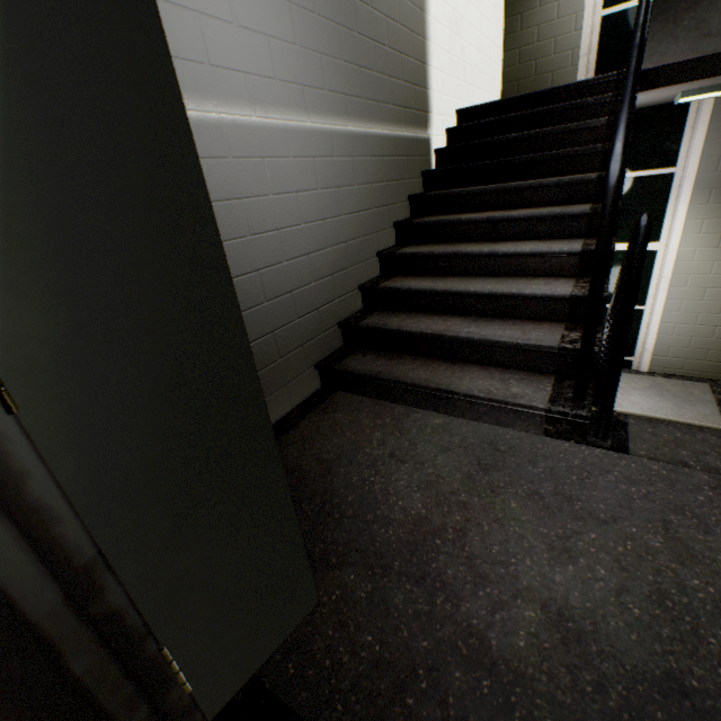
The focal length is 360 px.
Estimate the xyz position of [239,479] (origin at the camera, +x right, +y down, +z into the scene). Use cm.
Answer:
(-27, 27, 81)

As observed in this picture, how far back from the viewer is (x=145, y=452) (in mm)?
644

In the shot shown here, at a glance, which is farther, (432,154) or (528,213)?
(432,154)

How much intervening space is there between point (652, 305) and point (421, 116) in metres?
4.23

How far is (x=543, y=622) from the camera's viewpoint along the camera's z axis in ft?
3.30

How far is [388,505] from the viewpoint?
4.73 ft

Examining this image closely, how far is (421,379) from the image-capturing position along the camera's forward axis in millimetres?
1971

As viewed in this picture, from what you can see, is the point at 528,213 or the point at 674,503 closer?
the point at 674,503

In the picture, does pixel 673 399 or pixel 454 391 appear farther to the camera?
pixel 673 399

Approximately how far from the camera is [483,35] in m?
4.02

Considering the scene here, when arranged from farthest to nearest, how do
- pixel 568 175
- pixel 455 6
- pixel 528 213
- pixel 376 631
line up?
pixel 455 6
pixel 568 175
pixel 528 213
pixel 376 631

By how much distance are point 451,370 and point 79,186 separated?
179 cm

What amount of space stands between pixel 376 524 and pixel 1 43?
145 cm

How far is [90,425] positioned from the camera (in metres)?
0.57

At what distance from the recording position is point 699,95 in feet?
10.8

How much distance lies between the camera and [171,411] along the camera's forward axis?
0.66m

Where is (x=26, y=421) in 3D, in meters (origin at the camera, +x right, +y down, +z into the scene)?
(-0.48, 0.09, 0.51)

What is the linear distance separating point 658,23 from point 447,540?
3.62m

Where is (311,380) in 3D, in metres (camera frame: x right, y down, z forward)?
(-0.31, 0.13, 2.30)

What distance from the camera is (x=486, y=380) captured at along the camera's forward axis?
1.88 metres

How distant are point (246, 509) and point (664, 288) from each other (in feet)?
19.5

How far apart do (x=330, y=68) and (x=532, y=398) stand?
2.12 meters

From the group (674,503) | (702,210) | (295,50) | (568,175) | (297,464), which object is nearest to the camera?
(674,503)
